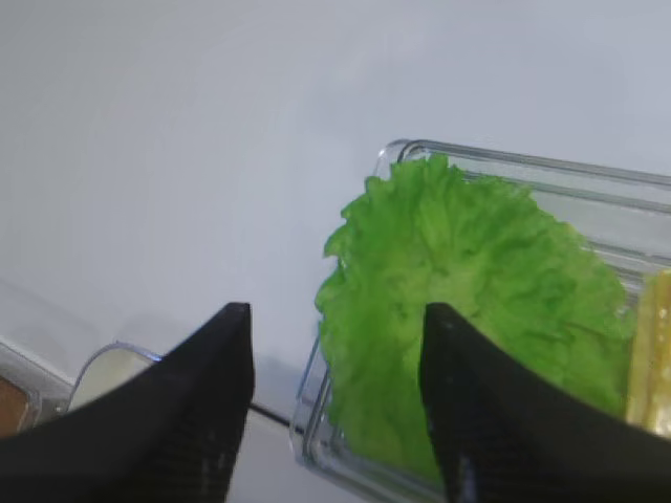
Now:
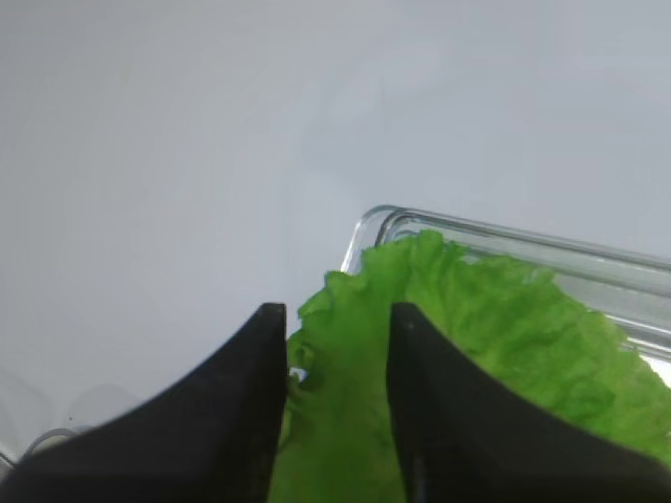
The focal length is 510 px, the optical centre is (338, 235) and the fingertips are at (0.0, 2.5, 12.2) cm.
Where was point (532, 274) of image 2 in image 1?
[514, 190]
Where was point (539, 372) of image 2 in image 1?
[519, 267]
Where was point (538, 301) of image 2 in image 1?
[519, 212]
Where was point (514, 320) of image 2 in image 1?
[500, 227]
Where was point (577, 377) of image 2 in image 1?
[547, 270]
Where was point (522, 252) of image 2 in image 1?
[508, 172]
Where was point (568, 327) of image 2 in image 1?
[542, 233]
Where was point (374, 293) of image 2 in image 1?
[399, 198]
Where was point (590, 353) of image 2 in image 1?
[558, 252]
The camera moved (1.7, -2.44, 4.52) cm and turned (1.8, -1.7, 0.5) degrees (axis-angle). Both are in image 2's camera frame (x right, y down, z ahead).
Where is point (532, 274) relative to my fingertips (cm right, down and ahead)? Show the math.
Match in image 1: (514, 190)
Lens distortion: small
Without the rotation = (514, 190) rotated by (-1.8, 1.7, -0.5) degrees = (530, 204)
Disparity in y = 204 - 274 = -70 px
Pixels from centre = 204 - 235 = -31 px
Depth = (focal length * move down - pixels from centre * move ahead) / disparity = (510 * (-2.44) - (-31) * 4.52) / (-70) = (-1244.4 - (-140.12)) / (-70) = -1104.28 / (-70) = 15.8 cm
Right of the camera = (x - centre x) * depth / focal length = (532 - 338) * 15.8 / 510 = 6.0 cm
Down from the camera = (y - centre y) * depth / focal length = (274 - 235) * 15.8 / 510 = 1.2 cm
From the fingertips = (right, down, depth) - fingertips = (6.0, 1.2, 15.8) - (0.0, 2.5, 12.2) = (6.0, -1.3, 3.6) cm
Between the fingers? no
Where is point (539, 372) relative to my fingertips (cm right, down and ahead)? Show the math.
Match in image 1: (519, 267)
Lens distortion: small
Without the rotation = (519, 267) rotated by (-1.8, 1.7, -0.5) degrees = (537, 282)
Disparity in y = 282 - 372 = -90 px
Pixels from centre = 282 - 235 = 47 px
Depth = (focal length * move down - pixels from centre * move ahead) / disparity = (510 * (-2.44) - 47 * 4.52) / (-90) = (-1244.4 - 212.44) / (-90) = -1456.84 / (-90) = 16.2 cm
Right of the camera = (x - centre x) * depth / focal length = (539 - 338) * 16.2 / 510 = 6.4 cm
Down from the camera = (y - centre y) * depth / focal length = (372 - 235) * 16.2 / 510 = 4.4 cm
From the fingertips = (right, down, depth) - fingertips = (6.4, 4.4, 16.2) - (0.0, 2.5, 12.2) = (6.4, 1.9, 4.0) cm
Between the fingers? no
